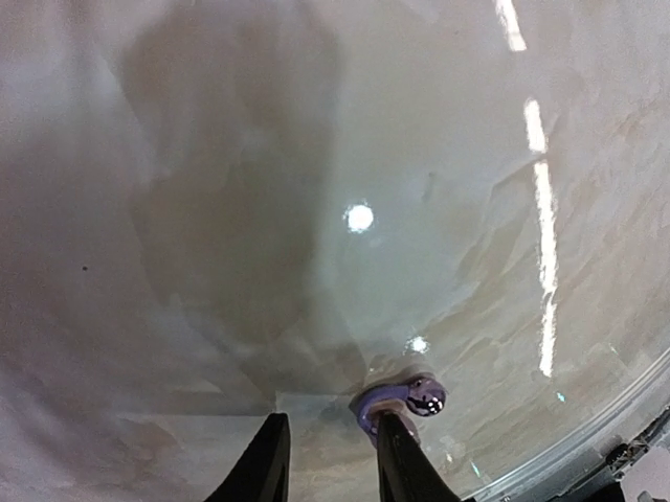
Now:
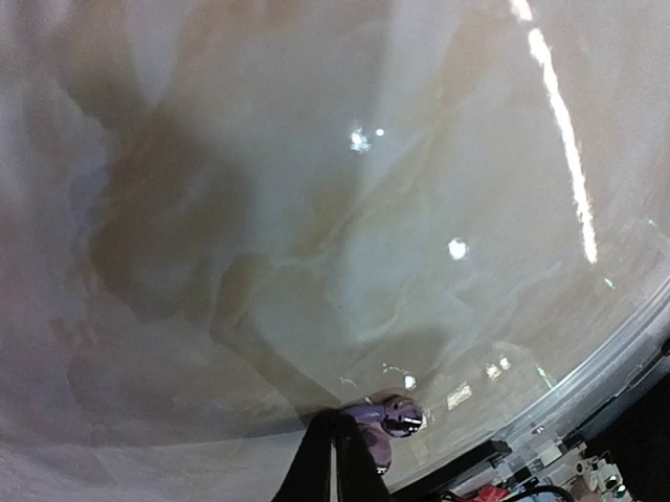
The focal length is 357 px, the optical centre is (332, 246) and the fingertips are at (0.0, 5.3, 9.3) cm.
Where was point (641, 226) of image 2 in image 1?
[601, 351]
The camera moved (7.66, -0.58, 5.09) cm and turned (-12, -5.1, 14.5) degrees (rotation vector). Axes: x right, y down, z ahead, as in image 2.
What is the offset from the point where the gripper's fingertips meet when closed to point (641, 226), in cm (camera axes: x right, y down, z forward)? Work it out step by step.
Same point in image 1: (601, 351)
Lens distortion: too large to triangulate
Depth ≈ 9.5 cm
Right of the camera ≈ 11.1 cm
Down from the camera ≈ -0.7 cm
Offset = (right, down, depth) − fingertips = (11.1, -0.7, 9.5) − (0.0, 5.3, 9.3) = (11.1, -6.0, 0.2) cm
Between the fingers? no
